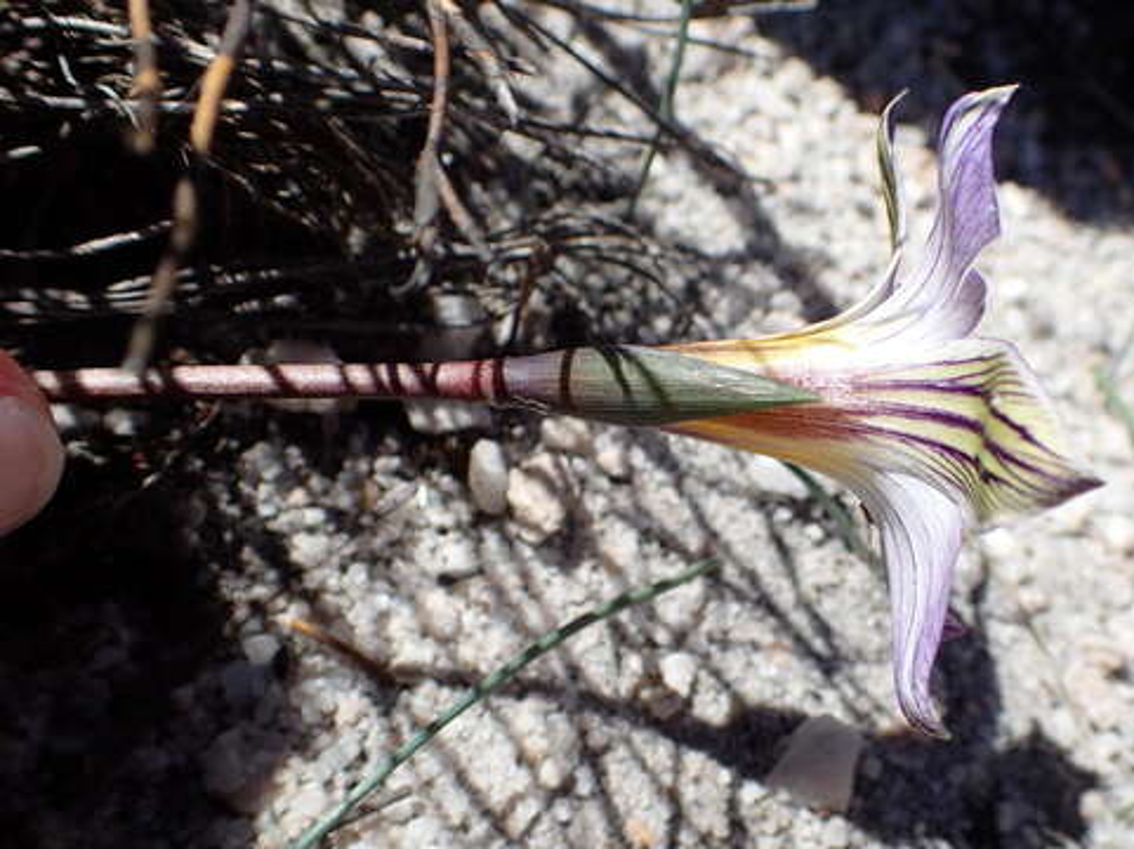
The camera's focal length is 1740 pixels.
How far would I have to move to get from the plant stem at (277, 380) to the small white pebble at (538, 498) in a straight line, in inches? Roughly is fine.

Around 1 inch.

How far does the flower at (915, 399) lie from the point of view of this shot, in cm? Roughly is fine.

The camera is 10 centimetres from the flower at (915, 399).

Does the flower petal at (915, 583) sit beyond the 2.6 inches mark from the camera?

yes

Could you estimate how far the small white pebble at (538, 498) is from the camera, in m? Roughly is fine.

About 0.12 metres from the camera.

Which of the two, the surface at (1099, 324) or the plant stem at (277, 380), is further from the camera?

Probably the surface at (1099, 324).

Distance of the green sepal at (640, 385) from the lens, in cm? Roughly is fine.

Roughly 10 centimetres.

